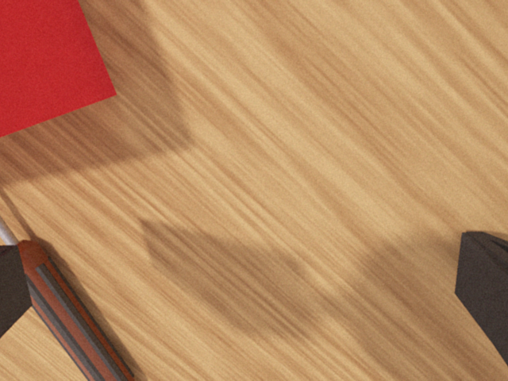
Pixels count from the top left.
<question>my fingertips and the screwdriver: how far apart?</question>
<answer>~8.5 cm.</answer>
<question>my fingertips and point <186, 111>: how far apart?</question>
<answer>~4.4 cm.</answer>
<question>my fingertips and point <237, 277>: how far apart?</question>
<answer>~2.9 cm.</answer>
